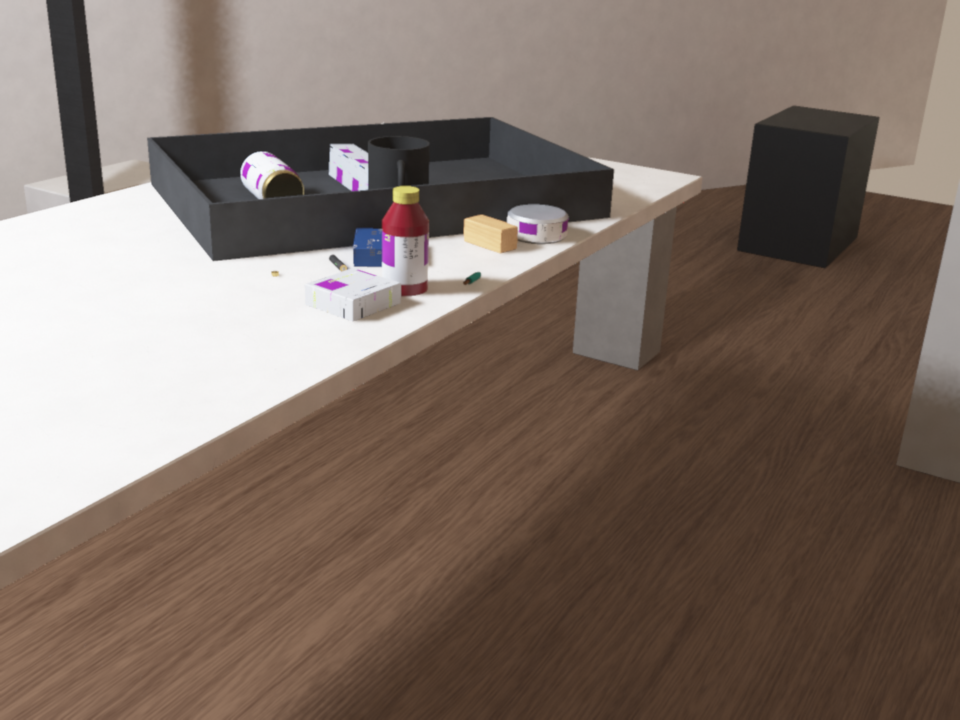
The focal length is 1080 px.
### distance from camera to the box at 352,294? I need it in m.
1.21 m.

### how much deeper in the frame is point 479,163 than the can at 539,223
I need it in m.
0.42 m.

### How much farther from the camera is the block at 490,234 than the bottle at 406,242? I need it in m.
0.19 m.

